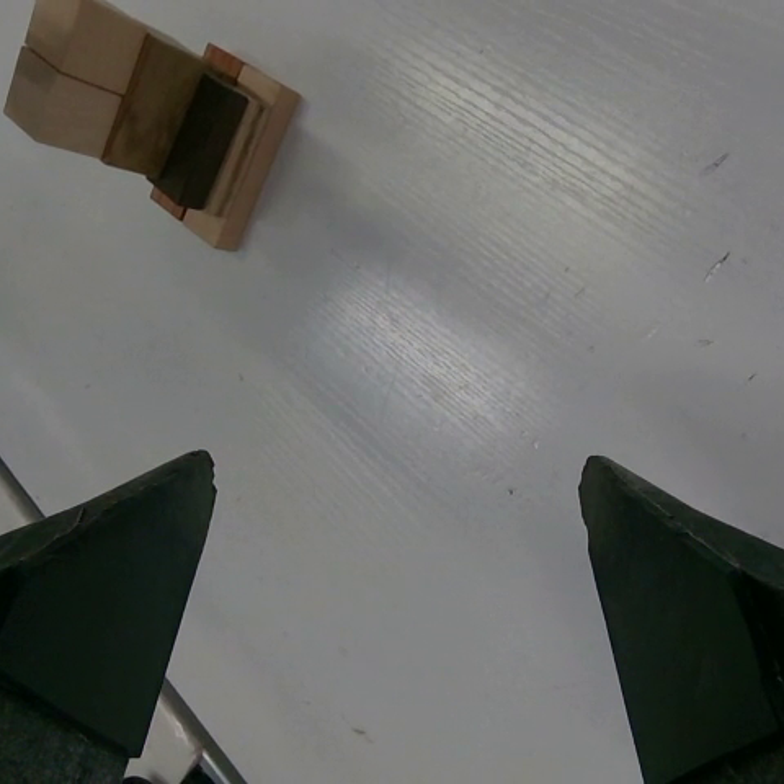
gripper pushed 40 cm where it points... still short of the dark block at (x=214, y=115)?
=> No
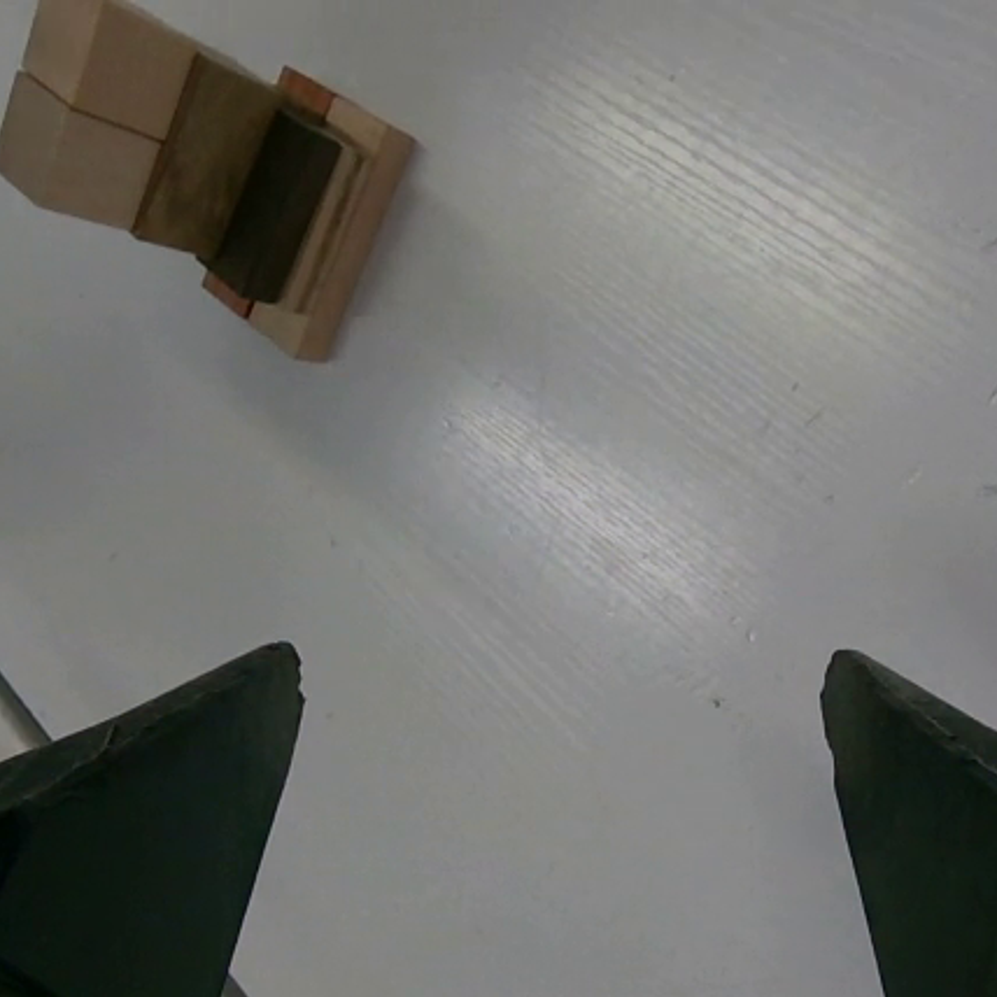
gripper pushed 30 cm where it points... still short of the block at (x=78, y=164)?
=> No
